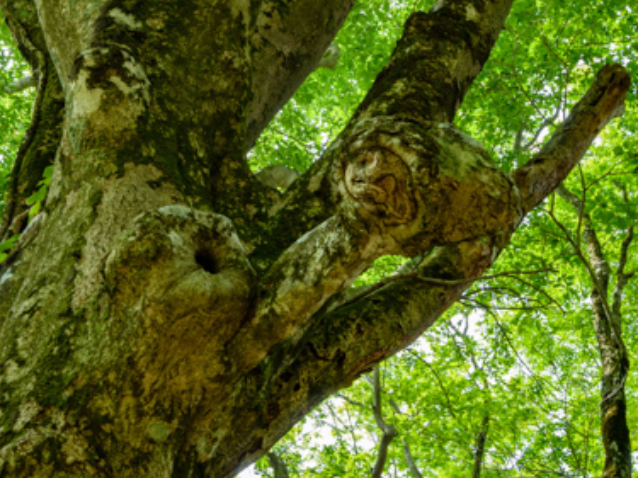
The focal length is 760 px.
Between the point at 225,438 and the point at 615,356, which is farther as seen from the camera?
the point at 615,356

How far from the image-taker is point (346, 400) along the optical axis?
10.2 m

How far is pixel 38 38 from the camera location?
10.7 ft

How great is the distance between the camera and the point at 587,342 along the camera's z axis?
477 inches

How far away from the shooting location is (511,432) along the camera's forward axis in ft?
30.1

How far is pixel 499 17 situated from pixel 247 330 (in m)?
1.75

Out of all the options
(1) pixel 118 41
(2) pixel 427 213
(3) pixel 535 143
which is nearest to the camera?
(2) pixel 427 213

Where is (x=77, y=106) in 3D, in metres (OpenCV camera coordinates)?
(-0.66, -0.38, 2.15)

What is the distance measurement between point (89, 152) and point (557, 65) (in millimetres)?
7230

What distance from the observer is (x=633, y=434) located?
1074 cm

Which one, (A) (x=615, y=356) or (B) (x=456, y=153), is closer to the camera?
(B) (x=456, y=153)

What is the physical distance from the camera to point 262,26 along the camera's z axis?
3297 millimetres

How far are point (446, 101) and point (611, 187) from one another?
8.01 m

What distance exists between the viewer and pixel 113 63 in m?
2.13

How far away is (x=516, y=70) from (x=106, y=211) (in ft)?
25.8

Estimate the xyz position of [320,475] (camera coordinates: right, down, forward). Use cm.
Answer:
(8, 260, 921)

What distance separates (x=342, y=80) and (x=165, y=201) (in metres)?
8.94

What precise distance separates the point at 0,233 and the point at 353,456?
7.29 meters

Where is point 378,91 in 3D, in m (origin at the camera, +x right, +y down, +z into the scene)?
(0.21, -0.51, 2.56)

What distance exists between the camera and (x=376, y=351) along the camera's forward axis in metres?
2.50

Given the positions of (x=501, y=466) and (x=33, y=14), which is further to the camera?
(x=501, y=466)

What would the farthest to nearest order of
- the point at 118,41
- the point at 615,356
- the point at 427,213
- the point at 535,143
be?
the point at 535,143 → the point at 615,356 → the point at 118,41 → the point at 427,213

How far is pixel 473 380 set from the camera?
9.28 m
